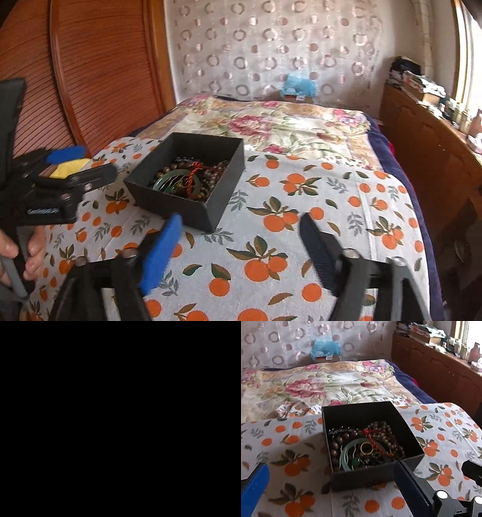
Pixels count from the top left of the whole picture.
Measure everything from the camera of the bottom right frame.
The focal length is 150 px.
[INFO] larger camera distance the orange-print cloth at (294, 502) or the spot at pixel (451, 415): The spot at pixel (451, 415).
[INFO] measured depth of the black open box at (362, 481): 19.1 cm.
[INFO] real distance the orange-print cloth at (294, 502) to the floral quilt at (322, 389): 88.1 cm.
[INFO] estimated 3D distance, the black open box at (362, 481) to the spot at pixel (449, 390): 150.9 cm.
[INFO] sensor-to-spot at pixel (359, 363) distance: 135.9 cm.
